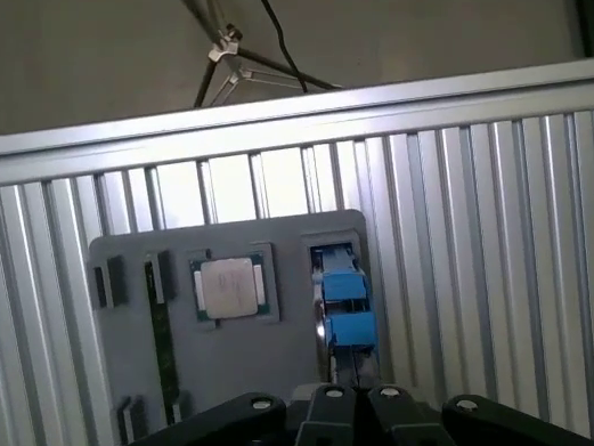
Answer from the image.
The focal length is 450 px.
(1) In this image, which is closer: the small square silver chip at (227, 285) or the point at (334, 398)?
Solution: The point at (334, 398).
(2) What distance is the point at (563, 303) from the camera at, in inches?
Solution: Approximately 13 inches.
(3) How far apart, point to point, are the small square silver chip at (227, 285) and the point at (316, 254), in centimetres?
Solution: Approximately 7 centimetres.
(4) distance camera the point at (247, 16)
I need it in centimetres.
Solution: Approximately 109 centimetres.
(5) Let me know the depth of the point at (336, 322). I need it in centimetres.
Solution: Approximately 18 centimetres.
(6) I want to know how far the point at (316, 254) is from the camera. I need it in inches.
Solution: Approximately 12 inches.
